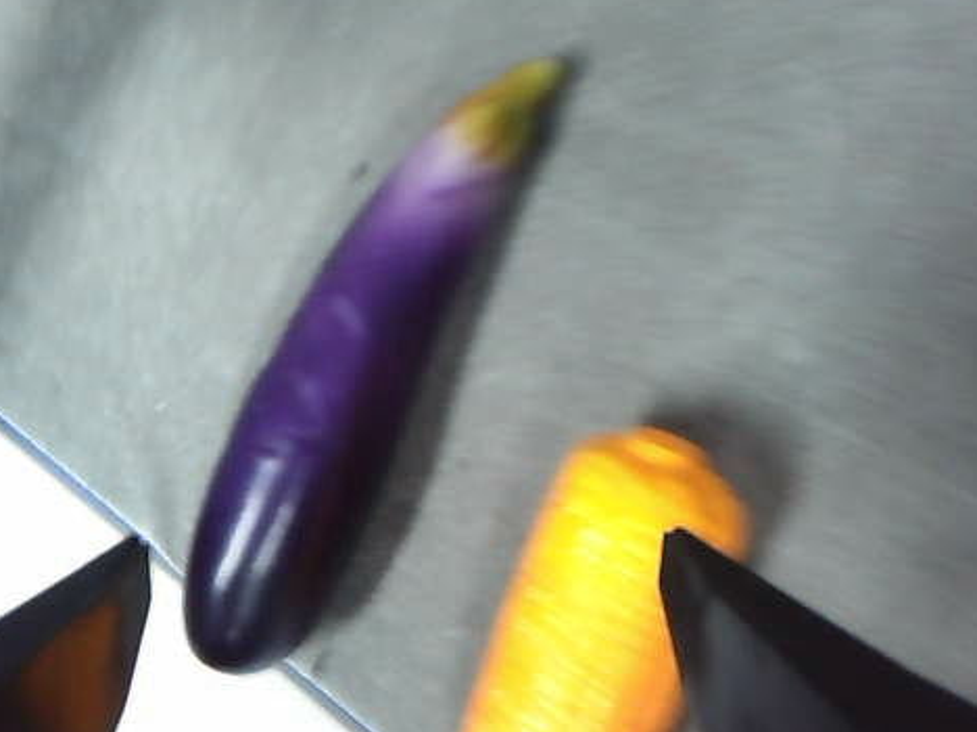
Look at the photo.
tcp to the corn cob at pixel 587,643 along the approach axis, how far
(in cm) Round it.
Answer:
7 cm
tcp to the eggplant at pixel 349,372 along the approach axis, how far
(in cm) Round it.
Answer:
13 cm
Is the eggplant at pixel 349,372 to the gripper's left or to its right?
Answer:
left
need to line up on the corn cob at pixel 587,643, how much each way
(in cm) Round it.
Answer:
4 cm to the right; 7 cm down
